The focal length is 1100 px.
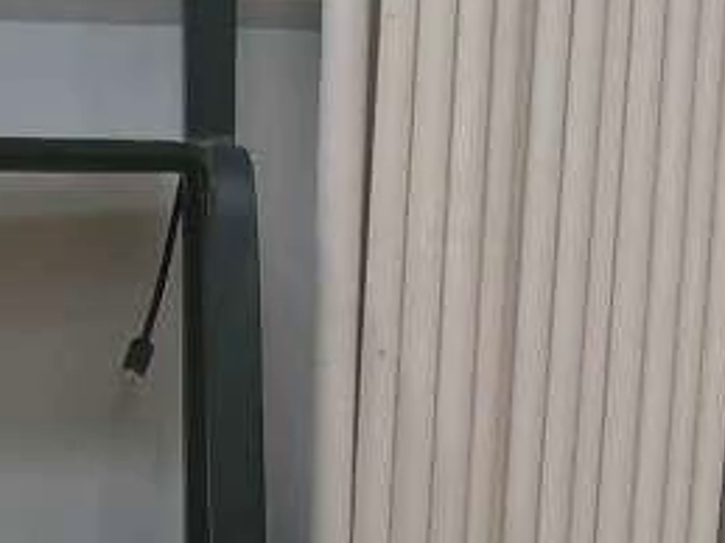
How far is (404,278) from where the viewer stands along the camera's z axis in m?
0.93

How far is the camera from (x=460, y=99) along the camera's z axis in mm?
930

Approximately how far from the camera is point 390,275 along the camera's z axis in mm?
932

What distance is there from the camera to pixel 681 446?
3.298ft

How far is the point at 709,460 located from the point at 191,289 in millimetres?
496

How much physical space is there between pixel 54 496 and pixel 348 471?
0.981 feet

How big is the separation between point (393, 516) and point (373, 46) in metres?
0.40

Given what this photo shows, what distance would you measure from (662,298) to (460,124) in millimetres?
238

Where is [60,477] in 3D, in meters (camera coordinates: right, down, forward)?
(-0.292, 0.198, 1.026)

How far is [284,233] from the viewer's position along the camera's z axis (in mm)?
1039

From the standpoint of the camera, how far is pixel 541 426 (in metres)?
0.98

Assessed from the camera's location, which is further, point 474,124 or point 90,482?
point 90,482

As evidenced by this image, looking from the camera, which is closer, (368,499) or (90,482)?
(368,499)

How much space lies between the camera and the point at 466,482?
0.96m

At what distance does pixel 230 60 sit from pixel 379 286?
8.68 inches

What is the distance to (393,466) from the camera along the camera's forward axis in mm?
947

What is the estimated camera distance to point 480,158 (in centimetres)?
94.0

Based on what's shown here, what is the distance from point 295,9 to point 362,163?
0.625ft

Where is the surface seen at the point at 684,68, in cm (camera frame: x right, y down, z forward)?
(26.7, -16.6, 97.0)

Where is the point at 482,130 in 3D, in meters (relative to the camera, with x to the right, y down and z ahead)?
(0.097, -0.113, 0.939)

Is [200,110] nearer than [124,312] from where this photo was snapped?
Yes
